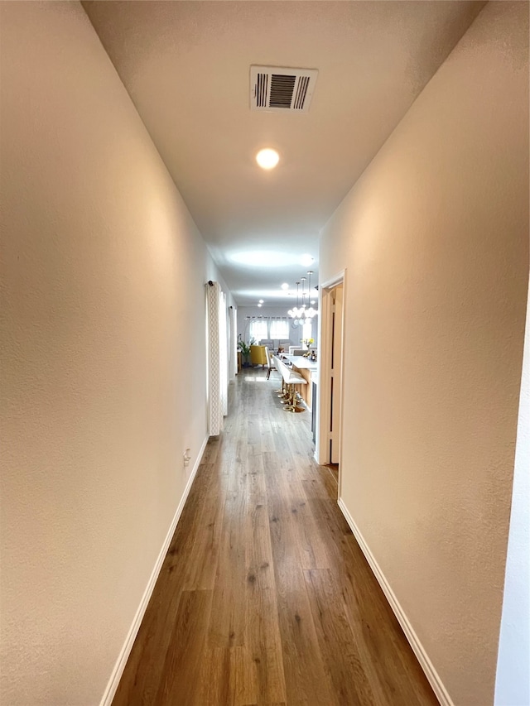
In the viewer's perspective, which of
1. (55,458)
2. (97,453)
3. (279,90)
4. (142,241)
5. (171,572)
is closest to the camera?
(55,458)

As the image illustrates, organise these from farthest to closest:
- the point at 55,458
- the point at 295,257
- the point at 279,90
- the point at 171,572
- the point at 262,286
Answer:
the point at 262,286 → the point at 295,257 → the point at 171,572 → the point at 279,90 → the point at 55,458

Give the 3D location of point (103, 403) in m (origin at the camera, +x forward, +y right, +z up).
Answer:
(1.09, -0.61, -0.19)

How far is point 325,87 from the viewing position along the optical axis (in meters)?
1.23

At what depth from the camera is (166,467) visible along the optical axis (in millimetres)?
1943

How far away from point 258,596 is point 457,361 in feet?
5.38

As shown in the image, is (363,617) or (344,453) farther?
(344,453)

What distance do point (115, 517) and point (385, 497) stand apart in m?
1.37

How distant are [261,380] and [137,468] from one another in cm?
755

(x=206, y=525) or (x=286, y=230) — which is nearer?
(x=206, y=525)

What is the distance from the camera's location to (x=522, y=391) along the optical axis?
811 mm

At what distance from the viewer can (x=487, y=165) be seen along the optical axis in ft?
3.00

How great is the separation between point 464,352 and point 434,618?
1110 millimetres

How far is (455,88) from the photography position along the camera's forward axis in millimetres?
1042

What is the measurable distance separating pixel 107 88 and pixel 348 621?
264cm

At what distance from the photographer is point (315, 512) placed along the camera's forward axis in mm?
2389

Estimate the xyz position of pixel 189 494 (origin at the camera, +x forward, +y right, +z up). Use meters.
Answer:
(2.63, -0.70, -1.30)

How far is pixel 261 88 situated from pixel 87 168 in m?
0.83

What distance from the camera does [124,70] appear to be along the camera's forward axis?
116cm

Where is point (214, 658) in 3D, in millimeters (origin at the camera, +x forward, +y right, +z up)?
(1308, -229, -1395)

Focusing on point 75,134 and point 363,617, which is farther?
point 363,617

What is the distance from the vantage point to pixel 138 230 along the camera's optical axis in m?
1.44

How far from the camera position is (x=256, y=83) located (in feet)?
3.99
